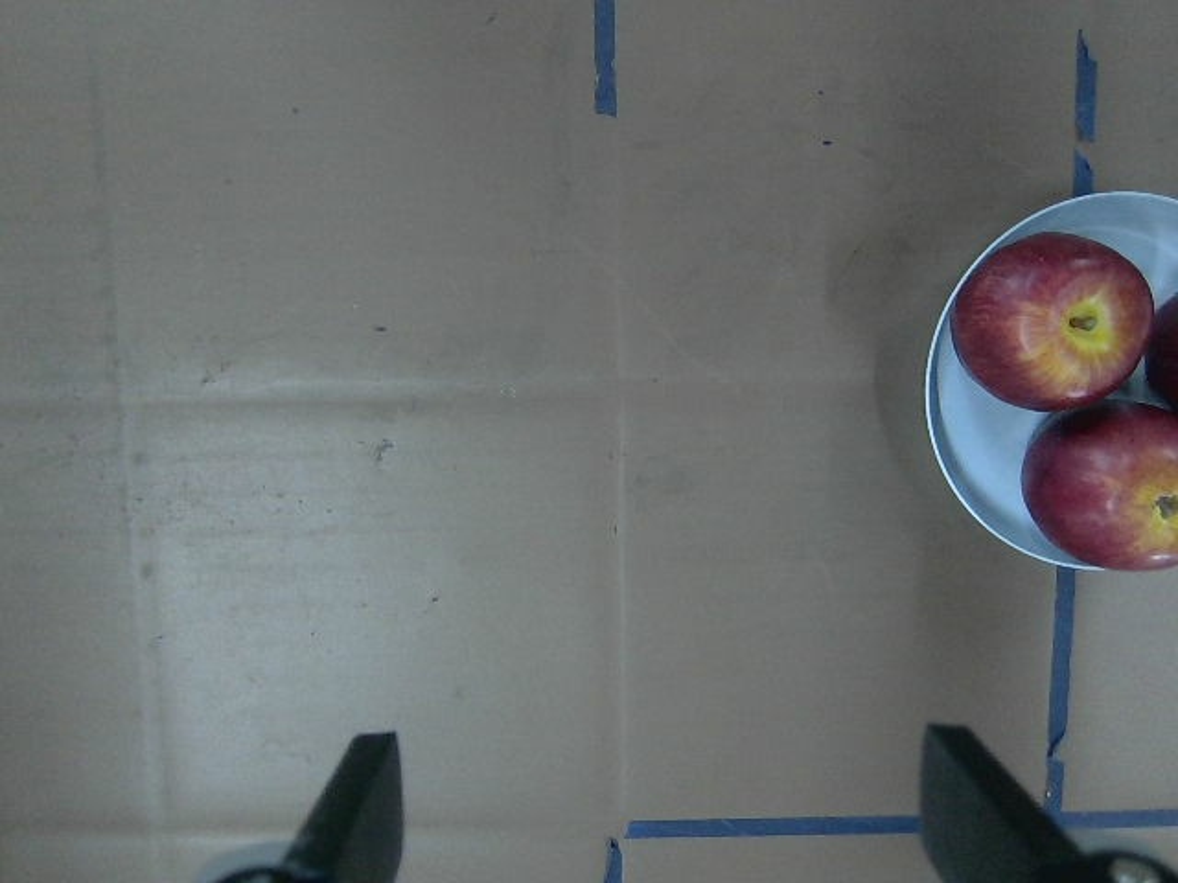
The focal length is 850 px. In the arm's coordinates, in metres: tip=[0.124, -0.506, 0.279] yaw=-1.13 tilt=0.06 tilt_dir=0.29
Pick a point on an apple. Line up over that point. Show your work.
Apple: at (1053, 313)
Spot straight below the gripper: (616, 532)
Offset right in the picture ~ 0.183 m
Offset up in the picture ~ 0.099 m
Picture right, in the arm's axes = (cos(yaw), sin(yaw)) = (cos(-1.13), sin(-1.13)) = (0.427, -0.904)
Picture up, in the arm's axes = (-sin(yaw), cos(yaw)) = (0.904, 0.427)
Move = offset right * picture right + offset up * picture up = 0.183 * (0.427, -0.904) + 0.099 * (0.904, 0.427) = (0.168, -0.123) m
New position = tip + move = (0.124, -0.506) + (0.168, -0.123) = (0.292, -0.629) m
Distance to move = sqrt(0.168**2 + (-0.123)**2) = 0.208 m
Lined up already (within 0.02 m)? 0.208 >= 0.02, so no
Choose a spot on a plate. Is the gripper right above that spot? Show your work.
Plate: at (980, 433)
Spot straight below the gripper: (616, 532)
Offset right in the picture ~ 0.180 m
Offset up in the picture ~ 0.047 m
Picture right, in the arm's axes = (cos(yaw), sin(yaw)) = (cos(-1.13), sin(-1.13)) = (0.427, -0.904)
Picture up, in the arm's axes = (-sin(yaw), cos(yaw)) = (0.904, 0.427)
Move = offset right * picture right + offset up * picture up = 0.180 * (0.427, -0.904) + 0.047 * (0.904, 0.427) = (0.119, -0.143) m
New position = tip + move = (0.124, -0.506) + (0.119, -0.143) = (0.243, -0.649) m
Distance to move = sqrt(0.119**2 + (-0.143)**2) = 0.186 m
Lined up (within 0.02 m)? 0.186 >= 0.02, so no
